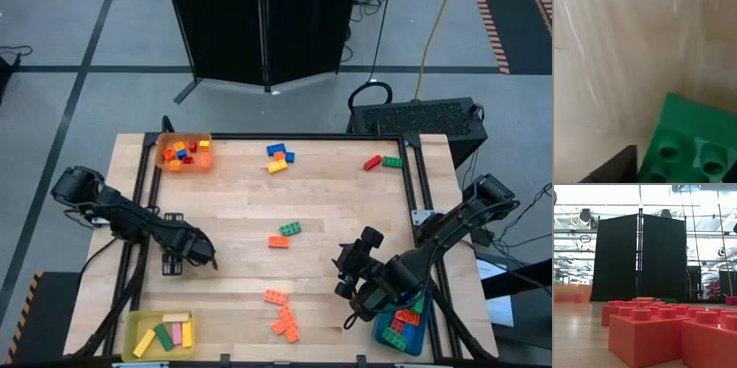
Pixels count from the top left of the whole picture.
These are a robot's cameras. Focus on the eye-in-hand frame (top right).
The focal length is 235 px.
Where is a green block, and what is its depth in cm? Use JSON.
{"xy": [689, 160], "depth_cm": 8.3}
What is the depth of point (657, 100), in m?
0.093
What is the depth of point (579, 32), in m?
0.082
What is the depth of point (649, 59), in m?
0.082
